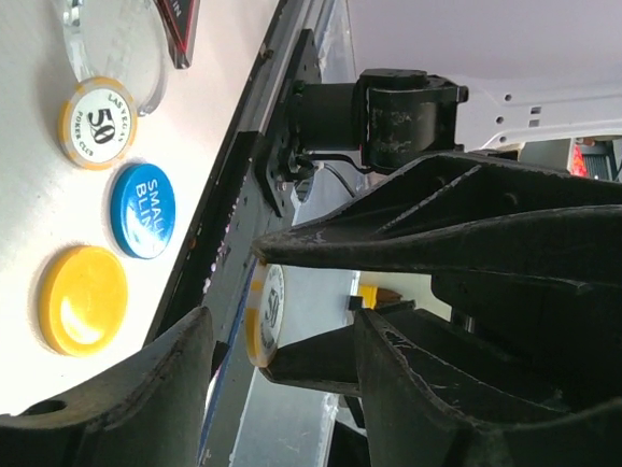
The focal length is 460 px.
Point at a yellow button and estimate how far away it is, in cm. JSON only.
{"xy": [84, 289], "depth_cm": 20.2}
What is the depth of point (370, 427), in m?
0.11
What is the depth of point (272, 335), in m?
0.16
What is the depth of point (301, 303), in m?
0.55
